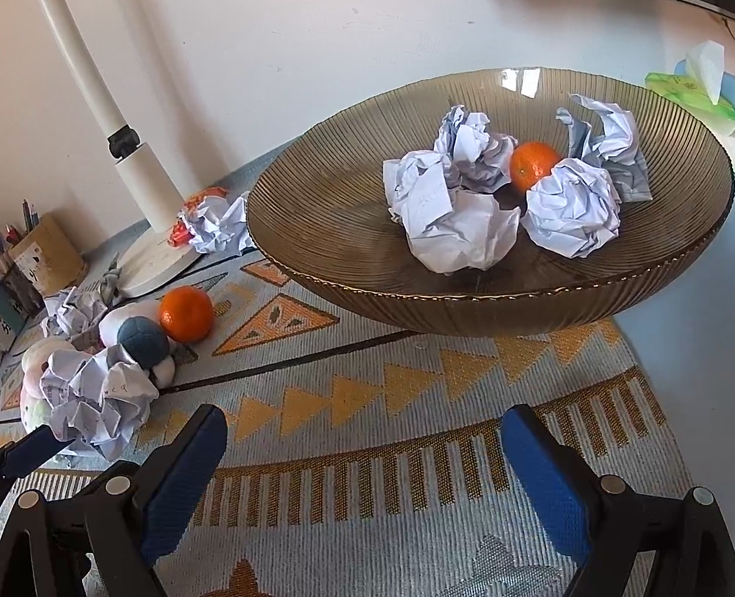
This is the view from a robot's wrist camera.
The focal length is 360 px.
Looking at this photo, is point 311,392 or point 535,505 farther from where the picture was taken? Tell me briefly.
Point 311,392 is farther.
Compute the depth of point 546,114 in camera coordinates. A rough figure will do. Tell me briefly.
21 centimetres or so.
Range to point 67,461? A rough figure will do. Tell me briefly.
It's about 18 centimetres away.
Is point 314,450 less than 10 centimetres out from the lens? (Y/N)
N.
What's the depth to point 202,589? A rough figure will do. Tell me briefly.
11 centimetres or so.
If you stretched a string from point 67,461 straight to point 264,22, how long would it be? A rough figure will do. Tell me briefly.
Estimated: 45 centimetres.
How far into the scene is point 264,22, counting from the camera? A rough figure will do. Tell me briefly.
29 centimetres from the camera.
